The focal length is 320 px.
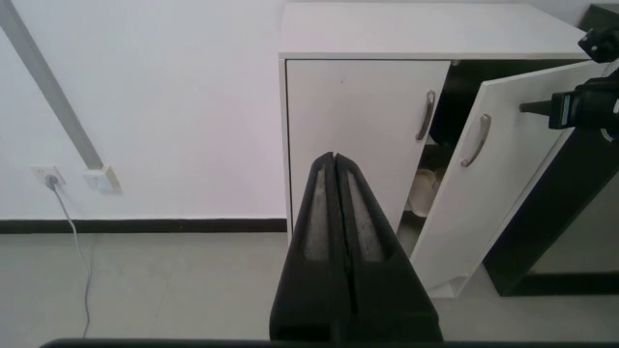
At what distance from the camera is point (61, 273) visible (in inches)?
44.76

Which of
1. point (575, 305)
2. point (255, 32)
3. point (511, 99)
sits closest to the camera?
point (511, 99)

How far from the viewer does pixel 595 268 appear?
3.364 feet

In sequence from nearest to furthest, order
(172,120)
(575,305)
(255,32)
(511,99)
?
(511,99), (255,32), (172,120), (575,305)

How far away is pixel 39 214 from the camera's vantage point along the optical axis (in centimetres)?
118.8

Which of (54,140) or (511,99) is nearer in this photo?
(511,99)

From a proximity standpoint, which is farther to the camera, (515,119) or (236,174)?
(236,174)

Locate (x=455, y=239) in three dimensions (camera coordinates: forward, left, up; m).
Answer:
(0.786, -0.365, -0.154)

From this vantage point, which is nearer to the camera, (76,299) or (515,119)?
(515,119)

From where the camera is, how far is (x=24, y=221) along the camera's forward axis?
1209 millimetres

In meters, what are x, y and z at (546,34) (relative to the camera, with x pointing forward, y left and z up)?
(0.577, -0.437, 0.262)

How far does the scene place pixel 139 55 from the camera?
31.34 inches

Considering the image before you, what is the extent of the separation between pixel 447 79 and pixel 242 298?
0.915 meters

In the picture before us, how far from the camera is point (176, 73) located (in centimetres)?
82.9

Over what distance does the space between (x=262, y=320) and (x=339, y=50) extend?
0.878 meters

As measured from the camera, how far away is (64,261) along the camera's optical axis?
1168 millimetres

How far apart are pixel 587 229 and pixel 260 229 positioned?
102.3 cm

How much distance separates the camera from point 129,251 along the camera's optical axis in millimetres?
1194

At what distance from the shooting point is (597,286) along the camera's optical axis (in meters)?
1.123

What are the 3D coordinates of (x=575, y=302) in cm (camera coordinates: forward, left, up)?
(112.0, -95.2, -44.5)

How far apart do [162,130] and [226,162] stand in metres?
0.214

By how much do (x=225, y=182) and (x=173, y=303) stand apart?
0.444 meters

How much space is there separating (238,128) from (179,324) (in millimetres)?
662
